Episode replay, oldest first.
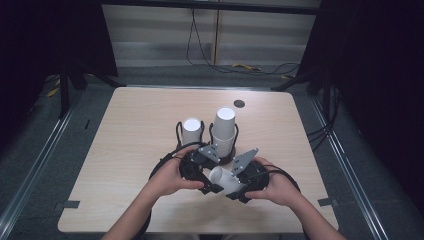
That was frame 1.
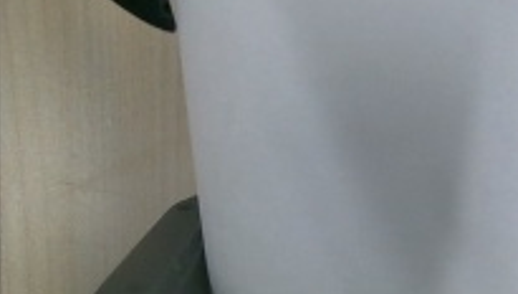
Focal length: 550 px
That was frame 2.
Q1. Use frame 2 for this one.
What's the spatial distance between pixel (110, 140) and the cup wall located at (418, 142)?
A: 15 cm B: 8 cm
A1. A

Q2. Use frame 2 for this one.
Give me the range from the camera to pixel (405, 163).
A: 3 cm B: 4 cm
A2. B

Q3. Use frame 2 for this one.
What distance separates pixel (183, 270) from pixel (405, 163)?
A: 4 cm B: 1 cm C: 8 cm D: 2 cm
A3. A

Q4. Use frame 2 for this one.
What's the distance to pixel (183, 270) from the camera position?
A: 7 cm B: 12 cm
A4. A

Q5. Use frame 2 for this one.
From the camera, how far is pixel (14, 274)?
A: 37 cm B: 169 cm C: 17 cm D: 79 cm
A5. C

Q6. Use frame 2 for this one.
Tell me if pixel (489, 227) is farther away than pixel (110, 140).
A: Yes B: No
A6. B

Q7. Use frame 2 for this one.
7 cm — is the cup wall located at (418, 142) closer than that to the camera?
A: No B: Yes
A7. B

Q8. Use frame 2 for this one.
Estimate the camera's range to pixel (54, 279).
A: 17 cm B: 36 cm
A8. A

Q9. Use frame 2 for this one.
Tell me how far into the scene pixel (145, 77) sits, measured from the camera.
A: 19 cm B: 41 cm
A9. A

